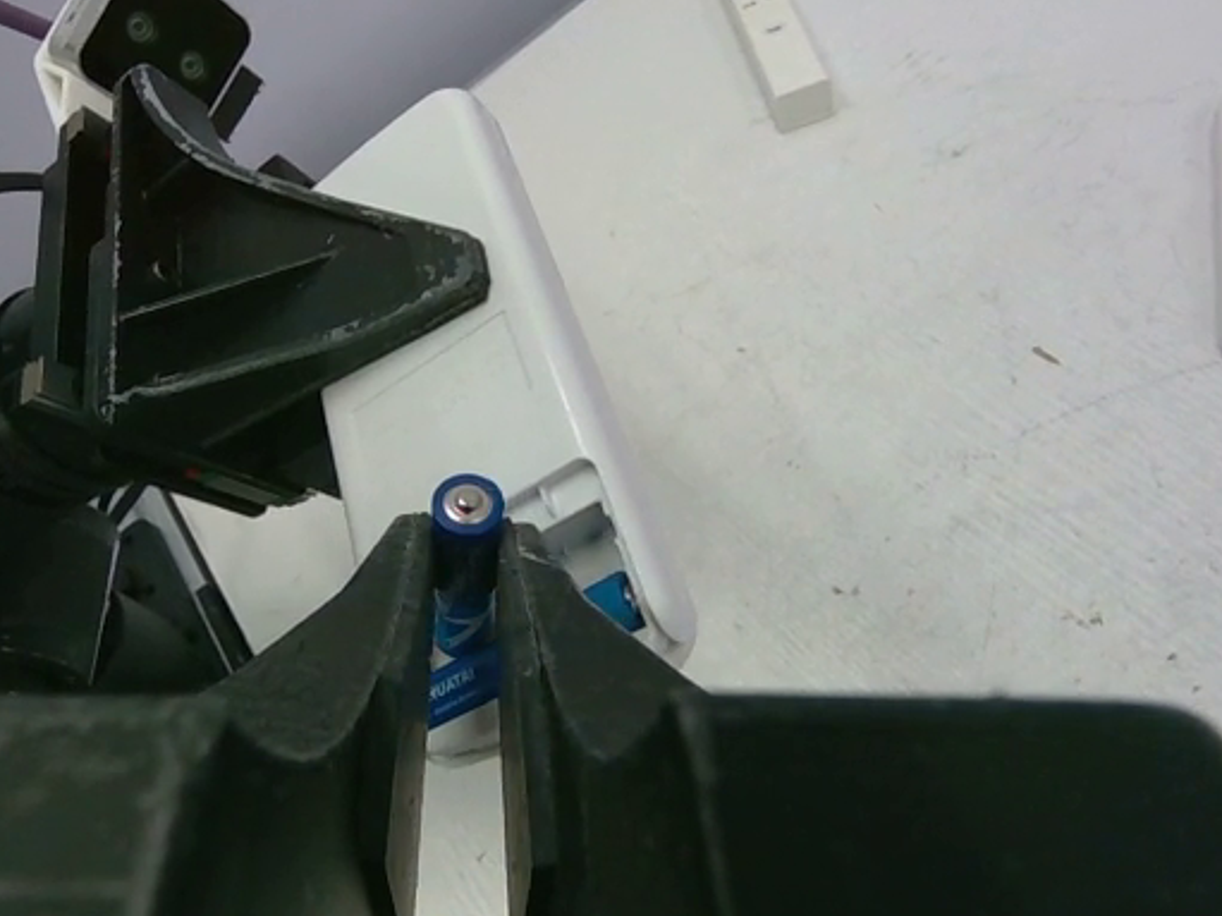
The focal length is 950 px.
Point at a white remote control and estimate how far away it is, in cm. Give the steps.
Pixel: (783, 58)
Edges: (744, 44), (799, 21)
Apparent size = √((799 − 744)² + (44 − 21)²) = 60 px
True size ≈ 3.1 cm
Distance = focal length × true size / apparent size = 950 × 3.1 / 60 = 49.1 cm
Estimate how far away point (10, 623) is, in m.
0.333
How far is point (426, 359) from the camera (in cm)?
17.7
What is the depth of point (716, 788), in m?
0.033
